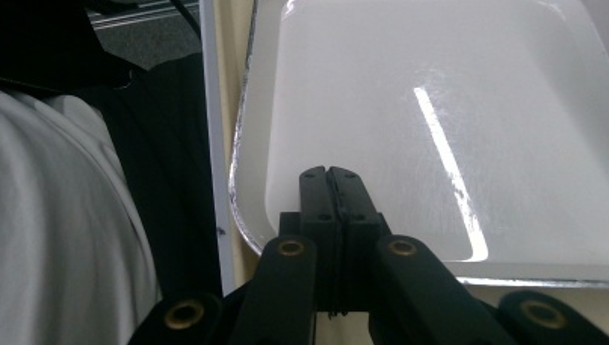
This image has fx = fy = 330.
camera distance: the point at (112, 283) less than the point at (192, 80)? yes
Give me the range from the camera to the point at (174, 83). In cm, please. approximately 29.2 cm
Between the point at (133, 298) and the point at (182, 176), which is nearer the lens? the point at (133, 298)
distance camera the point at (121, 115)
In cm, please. approximately 24.8 cm
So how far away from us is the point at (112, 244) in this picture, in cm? approximately 18.6 cm
